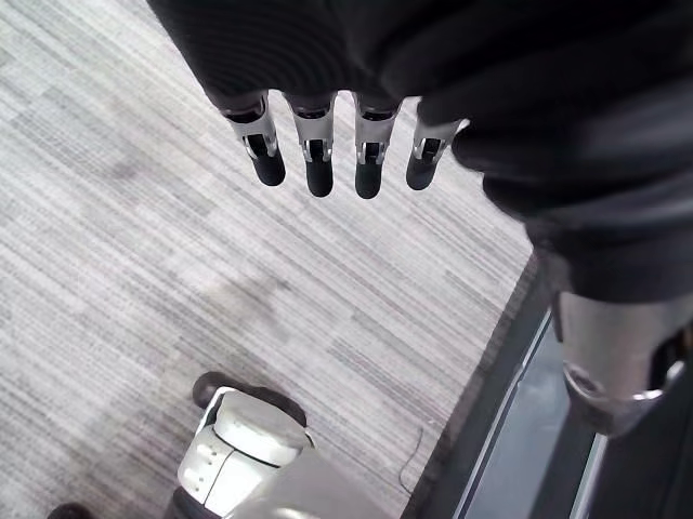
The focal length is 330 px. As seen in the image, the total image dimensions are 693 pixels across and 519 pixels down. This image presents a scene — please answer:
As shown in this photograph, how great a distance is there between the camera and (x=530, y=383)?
21.01 inches

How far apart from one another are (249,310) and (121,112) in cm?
42.3

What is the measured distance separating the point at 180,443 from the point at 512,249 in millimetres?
745

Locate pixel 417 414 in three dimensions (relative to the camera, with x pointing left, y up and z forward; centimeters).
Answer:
(-11.2, -26.8, 61.0)

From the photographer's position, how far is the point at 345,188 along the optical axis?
67.6cm

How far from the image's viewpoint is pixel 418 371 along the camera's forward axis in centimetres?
63.0

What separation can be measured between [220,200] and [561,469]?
0.720 m

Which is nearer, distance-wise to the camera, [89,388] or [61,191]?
[89,388]

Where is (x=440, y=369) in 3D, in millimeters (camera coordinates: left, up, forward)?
(-162, -194, 642)

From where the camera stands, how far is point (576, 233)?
0.212 ft

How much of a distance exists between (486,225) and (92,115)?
2.619 feet

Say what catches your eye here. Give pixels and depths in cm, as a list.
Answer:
- striped grey floor (164,270): 55.8 cm

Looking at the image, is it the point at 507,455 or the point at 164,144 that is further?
the point at 164,144

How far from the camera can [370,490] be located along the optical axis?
1.842 ft

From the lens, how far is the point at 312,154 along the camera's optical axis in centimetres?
16.2

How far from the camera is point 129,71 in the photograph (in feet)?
1.996

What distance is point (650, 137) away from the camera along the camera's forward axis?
0.160 feet

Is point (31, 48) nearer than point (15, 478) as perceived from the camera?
No
